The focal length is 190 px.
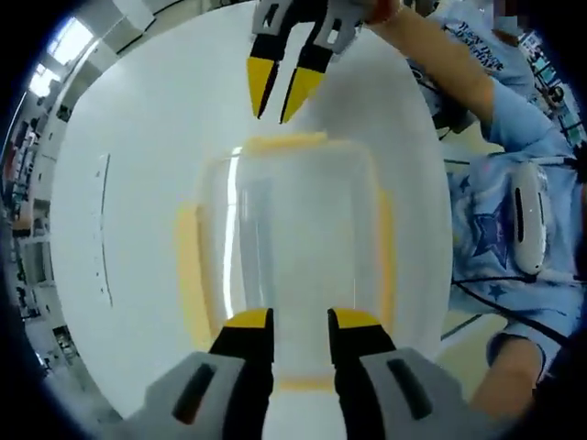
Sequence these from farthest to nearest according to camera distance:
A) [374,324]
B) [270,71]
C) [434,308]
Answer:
[434,308] → [270,71] → [374,324]

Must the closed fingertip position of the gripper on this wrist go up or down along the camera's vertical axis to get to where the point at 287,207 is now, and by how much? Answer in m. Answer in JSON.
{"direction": "up", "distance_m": 0.063}

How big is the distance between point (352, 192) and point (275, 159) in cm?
9.3

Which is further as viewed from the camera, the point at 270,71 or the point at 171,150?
the point at 171,150

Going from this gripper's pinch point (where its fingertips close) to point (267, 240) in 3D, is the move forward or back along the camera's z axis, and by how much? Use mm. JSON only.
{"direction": "forward", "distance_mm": 80}

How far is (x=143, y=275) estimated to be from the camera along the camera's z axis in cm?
20.8

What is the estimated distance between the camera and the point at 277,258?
20.3 centimetres

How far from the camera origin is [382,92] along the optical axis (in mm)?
211

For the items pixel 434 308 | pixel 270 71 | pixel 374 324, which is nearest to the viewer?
pixel 374 324

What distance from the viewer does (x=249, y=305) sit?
201 mm

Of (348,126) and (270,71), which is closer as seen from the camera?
(270,71)

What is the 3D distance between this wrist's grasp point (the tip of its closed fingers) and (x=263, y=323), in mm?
42

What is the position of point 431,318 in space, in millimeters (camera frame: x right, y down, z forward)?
(180, 135, 191)

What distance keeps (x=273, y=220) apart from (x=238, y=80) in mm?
214

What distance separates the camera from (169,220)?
21.1 centimetres

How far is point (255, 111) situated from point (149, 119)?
261 mm

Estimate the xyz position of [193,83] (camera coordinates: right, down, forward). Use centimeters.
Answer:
(-17.2, -22.1, 22.4)

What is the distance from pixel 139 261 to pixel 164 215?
8.9cm

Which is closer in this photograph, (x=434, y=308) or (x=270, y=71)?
(x=270, y=71)

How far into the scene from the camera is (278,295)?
7.90 inches

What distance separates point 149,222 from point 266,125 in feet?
0.676

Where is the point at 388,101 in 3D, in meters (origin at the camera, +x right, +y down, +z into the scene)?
(0.123, -0.162, 0.210)

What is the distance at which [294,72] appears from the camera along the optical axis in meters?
0.110

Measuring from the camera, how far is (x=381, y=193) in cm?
20.3

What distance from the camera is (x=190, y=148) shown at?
8.48 inches

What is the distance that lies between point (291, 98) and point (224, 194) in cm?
13.3

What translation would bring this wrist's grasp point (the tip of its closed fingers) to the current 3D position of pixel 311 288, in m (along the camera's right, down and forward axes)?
(0.016, 0.024, 0.076)
